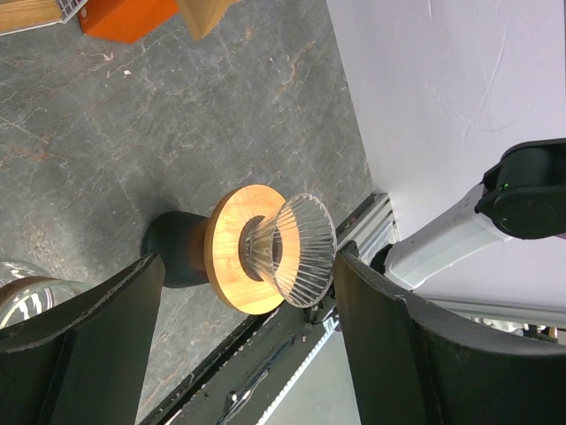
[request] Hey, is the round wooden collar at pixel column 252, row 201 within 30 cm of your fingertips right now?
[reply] yes
